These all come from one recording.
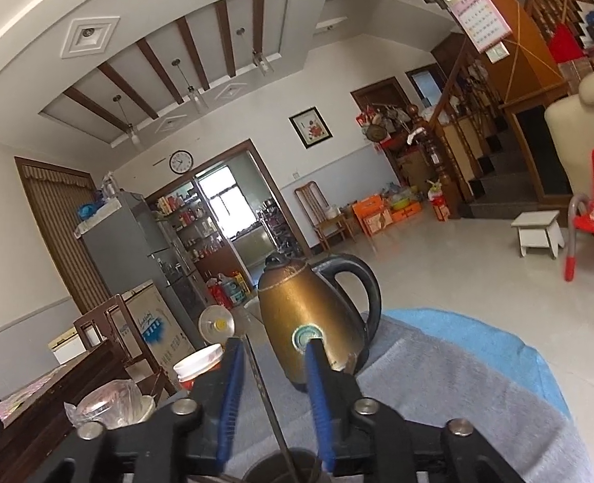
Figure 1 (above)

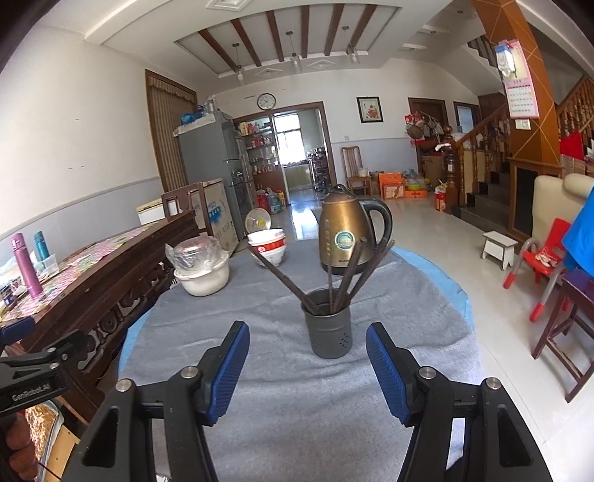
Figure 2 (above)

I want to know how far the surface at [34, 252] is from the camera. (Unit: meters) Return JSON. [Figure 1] {"estimate_m": 1.87}
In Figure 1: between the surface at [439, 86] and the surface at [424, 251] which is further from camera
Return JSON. {"estimate": "surface at [439, 86]"}
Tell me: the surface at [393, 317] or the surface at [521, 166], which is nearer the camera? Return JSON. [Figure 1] {"estimate": "surface at [393, 317]"}
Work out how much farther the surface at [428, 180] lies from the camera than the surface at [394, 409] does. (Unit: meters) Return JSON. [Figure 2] {"estimate_m": 4.02}
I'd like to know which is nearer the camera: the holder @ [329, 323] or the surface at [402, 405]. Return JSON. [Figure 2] {"estimate": "surface at [402, 405]"}
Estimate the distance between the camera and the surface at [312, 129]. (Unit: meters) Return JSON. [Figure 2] {"estimate_m": 4.56}
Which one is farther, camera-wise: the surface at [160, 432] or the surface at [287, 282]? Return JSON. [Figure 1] {"estimate": "surface at [287, 282]"}
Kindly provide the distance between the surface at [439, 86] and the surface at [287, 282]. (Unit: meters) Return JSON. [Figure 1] {"estimate_m": 6.02}
